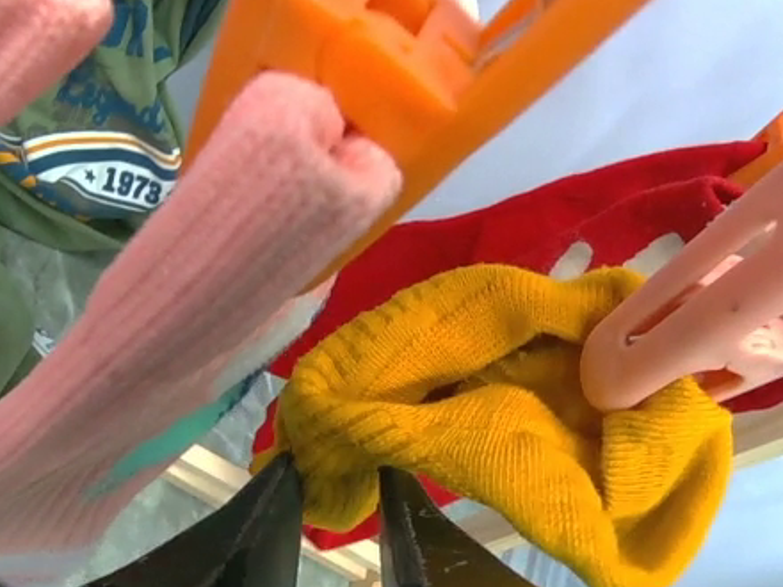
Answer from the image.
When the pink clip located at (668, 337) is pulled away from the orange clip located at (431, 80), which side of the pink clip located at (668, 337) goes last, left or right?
left
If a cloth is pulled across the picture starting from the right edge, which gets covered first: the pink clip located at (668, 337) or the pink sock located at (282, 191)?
the pink clip
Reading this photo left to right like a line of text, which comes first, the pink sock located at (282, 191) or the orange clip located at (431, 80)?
the pink sock
